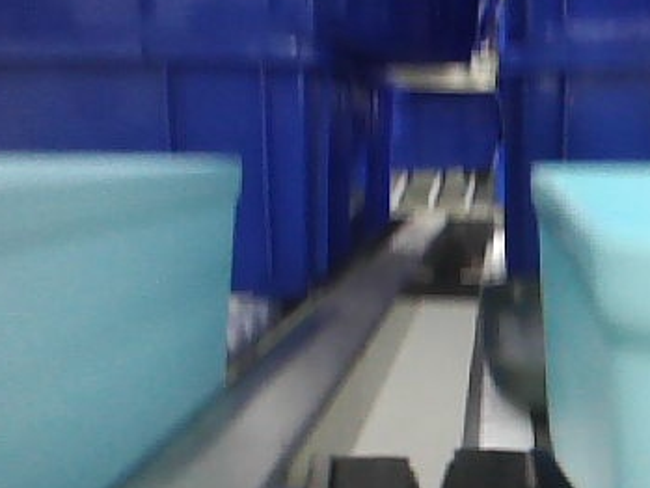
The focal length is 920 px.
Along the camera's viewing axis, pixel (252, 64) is 59.4 centimeters out.
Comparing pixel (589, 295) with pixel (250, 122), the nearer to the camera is pixel (589, 295).
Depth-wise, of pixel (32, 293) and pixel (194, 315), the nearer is pixel (32, 293).
